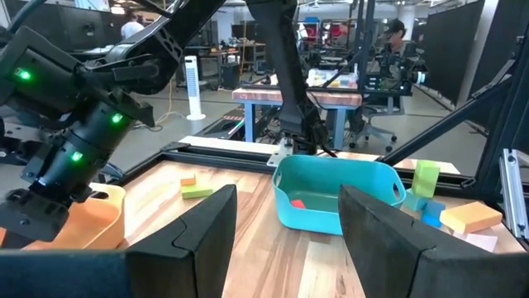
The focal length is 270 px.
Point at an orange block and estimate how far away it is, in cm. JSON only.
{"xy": [471, 218], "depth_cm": 30.0}
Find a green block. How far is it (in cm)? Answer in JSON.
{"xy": [426, 169], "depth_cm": 46.7}
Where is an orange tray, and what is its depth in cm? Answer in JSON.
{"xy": [97, 223], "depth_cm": 43.7}
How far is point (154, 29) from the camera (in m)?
0.30
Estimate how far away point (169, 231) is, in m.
0.07
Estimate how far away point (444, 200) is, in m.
0.53
